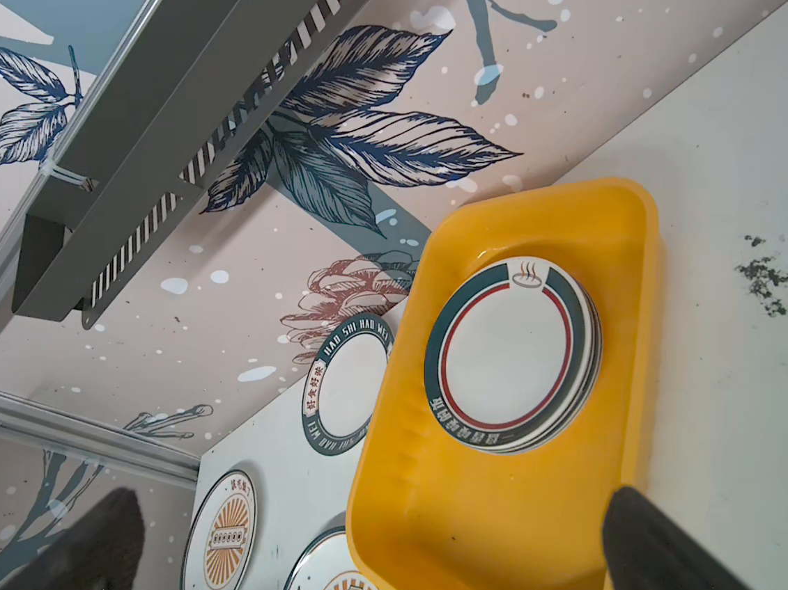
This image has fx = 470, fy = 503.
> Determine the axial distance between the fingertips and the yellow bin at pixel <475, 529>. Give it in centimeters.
about 20 centimeters
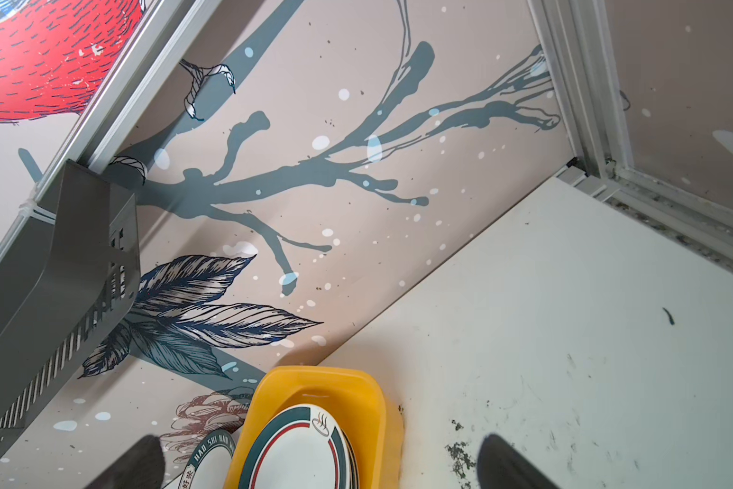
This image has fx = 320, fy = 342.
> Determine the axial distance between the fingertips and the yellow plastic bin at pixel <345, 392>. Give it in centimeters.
about 27 centimeters
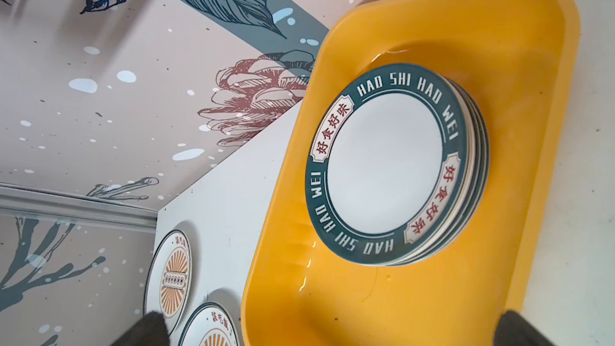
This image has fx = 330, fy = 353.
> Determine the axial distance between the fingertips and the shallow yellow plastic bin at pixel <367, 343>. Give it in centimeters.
about 14 centimeters
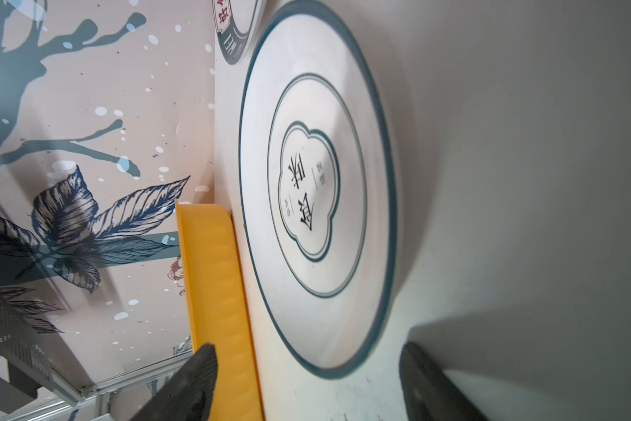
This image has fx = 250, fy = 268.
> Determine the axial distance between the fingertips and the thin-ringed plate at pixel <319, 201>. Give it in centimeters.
about 7 centimeters
